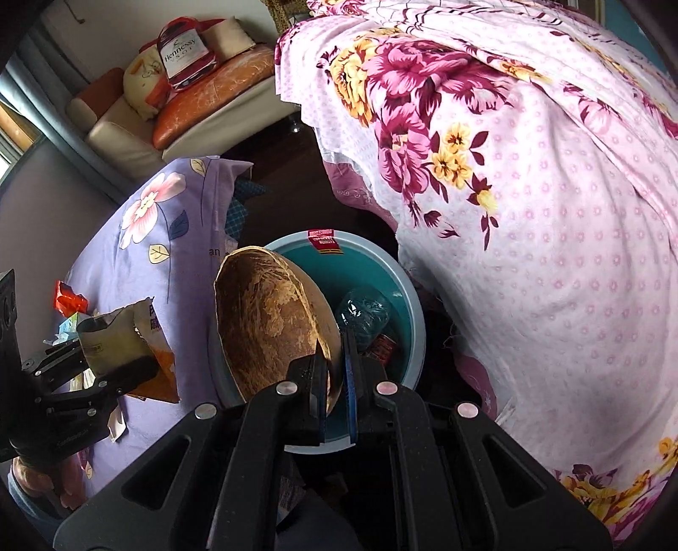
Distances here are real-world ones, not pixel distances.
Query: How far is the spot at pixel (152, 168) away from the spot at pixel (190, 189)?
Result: 84.0 centimetres
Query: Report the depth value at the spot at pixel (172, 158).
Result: 89.0 centimetres
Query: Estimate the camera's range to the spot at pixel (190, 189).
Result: 35.3 centimetres
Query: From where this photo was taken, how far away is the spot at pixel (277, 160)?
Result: 111.0 centimetres
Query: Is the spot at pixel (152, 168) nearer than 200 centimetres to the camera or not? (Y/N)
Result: Y
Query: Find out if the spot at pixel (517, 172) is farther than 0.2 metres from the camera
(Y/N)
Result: N
